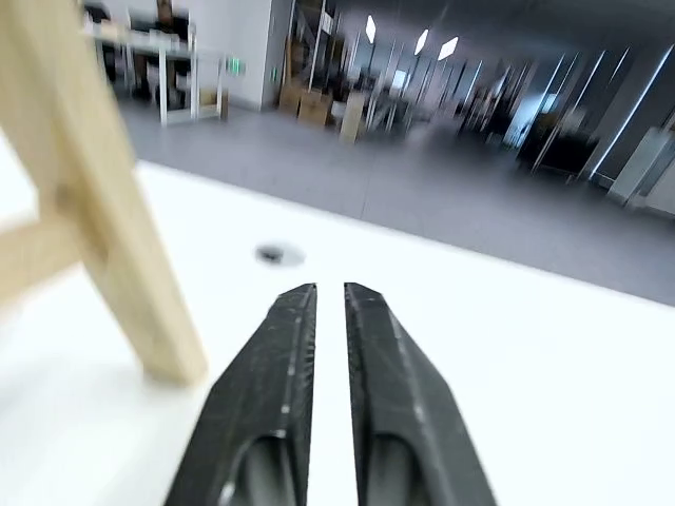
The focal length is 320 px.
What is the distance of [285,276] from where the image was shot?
31.9cm

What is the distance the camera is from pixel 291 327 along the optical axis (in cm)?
7.1

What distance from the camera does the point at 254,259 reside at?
1.094 feet

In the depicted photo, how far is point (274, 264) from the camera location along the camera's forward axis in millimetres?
333

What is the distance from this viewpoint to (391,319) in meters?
0.072

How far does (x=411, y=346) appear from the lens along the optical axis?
0.223 feet

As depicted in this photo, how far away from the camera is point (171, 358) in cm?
19.2
